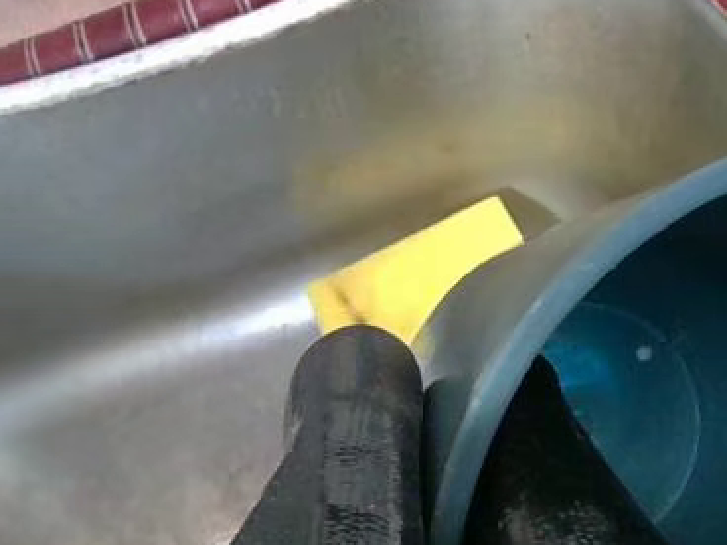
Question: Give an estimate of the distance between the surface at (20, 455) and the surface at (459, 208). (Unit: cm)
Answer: 23.2 centimeters

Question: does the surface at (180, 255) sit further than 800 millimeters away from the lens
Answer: Nope

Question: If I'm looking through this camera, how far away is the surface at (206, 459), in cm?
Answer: 34.6 centimeters

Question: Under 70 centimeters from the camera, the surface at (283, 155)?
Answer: Yep

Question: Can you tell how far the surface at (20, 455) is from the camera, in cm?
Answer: 36.4 centimeters

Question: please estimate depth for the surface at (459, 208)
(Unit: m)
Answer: 0.342 meters

